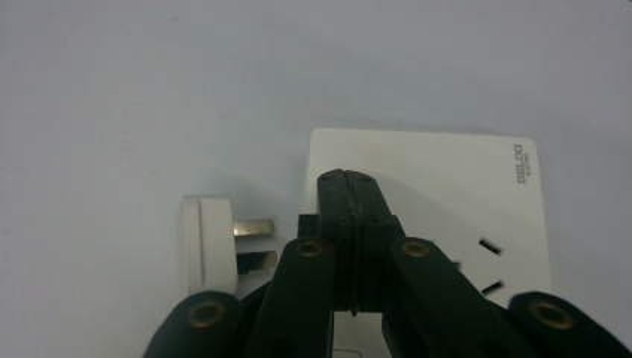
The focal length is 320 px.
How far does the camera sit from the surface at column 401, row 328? ~6.9 centimetres
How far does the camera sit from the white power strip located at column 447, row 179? ~11.5 centimetres
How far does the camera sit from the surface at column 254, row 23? ~16.2 centimetres
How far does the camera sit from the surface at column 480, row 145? ~11.7 centimetres
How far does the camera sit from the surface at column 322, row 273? ~6.5 centimetres
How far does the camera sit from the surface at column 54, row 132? ~15.4 centimetres
